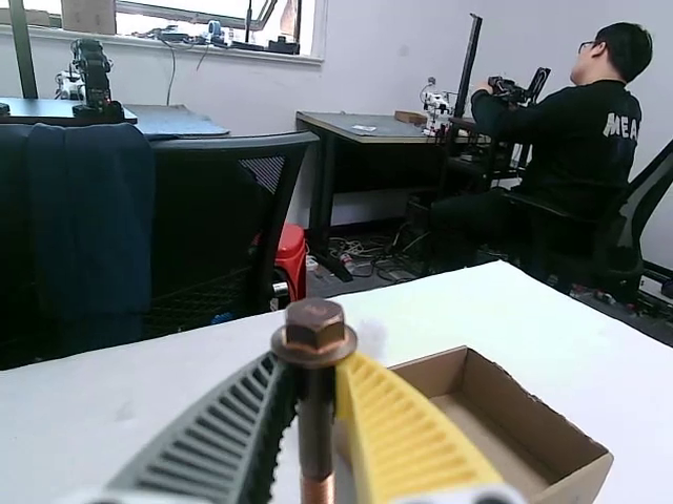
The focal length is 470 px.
estimated depth of the floor at (367, 253) (feet): 6.9
the spot at pixel (303, 250) vs the copper bolt at (315, 411) farther: spot at pixel (303, 250)
viewer distance to the spot at pixel (169, 320) (feet): 2.3
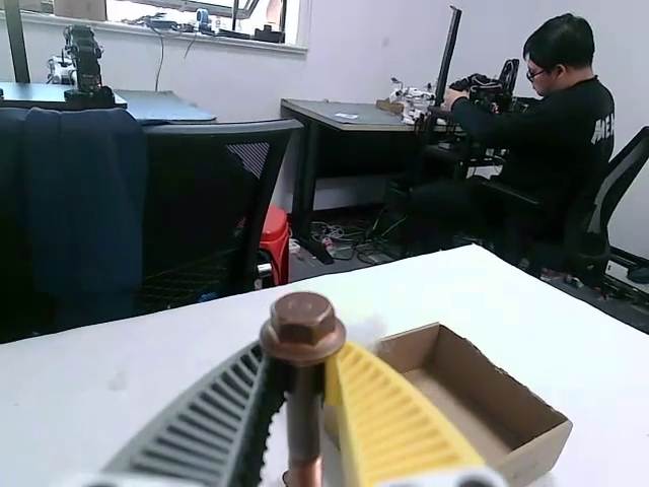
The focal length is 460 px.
estimated depth of the spot at pixel (428, 246) (feet): 5.9
viewer distance to the spot at pixel (505, 89) (feet): 5.5
